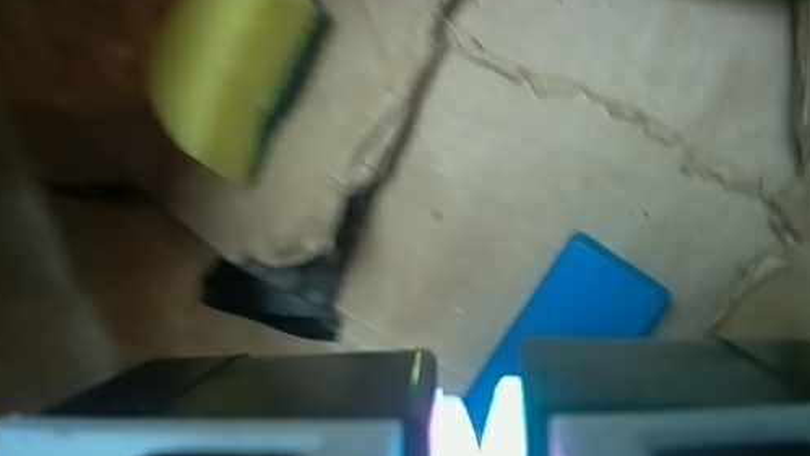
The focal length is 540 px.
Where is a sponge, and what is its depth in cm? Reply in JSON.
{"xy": [239, 43], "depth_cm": 14.8}
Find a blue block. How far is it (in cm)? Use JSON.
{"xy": [591, 296], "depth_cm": 13.9}
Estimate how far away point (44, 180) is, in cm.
15.2
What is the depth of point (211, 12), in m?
0.15
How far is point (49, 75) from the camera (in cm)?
15.8
